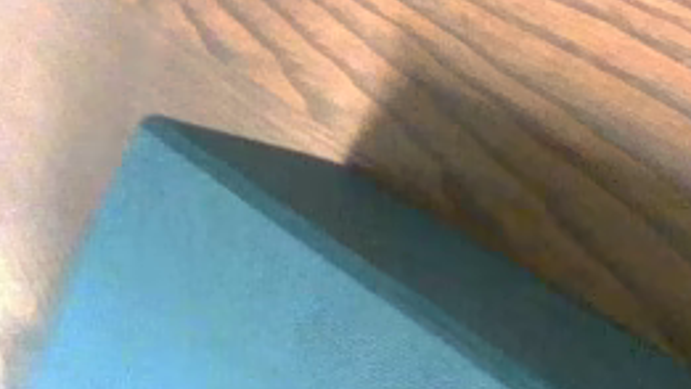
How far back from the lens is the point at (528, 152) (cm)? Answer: 26.4 cm
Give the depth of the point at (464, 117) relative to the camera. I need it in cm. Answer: 28.6 cm
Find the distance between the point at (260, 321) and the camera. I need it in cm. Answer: 21.2 cm
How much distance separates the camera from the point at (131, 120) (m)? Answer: 0.451 m
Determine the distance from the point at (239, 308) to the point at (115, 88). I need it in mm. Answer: 280 mm
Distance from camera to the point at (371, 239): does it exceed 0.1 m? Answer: Yes
